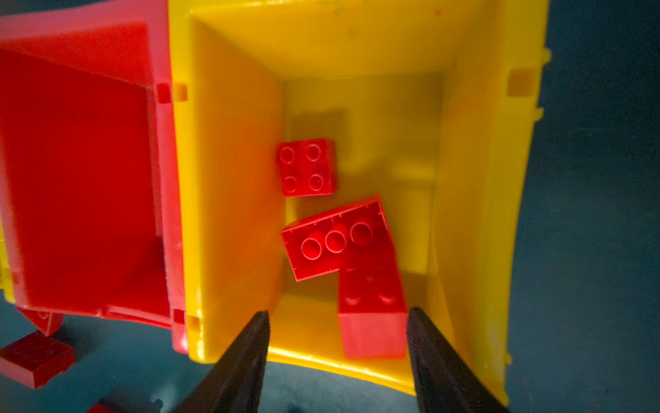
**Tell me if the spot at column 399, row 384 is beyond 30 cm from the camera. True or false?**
False.

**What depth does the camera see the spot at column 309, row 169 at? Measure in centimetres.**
It's roughly 13.5 cm from the lens.

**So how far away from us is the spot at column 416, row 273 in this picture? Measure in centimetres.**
About 14.8 cm from the camera.

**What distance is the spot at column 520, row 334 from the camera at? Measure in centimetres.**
Approximately 14.2 cm.

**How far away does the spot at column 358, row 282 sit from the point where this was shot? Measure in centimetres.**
It's 11.9 cm away.

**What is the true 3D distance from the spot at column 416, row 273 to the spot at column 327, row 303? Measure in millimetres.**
About 62 mm apart.

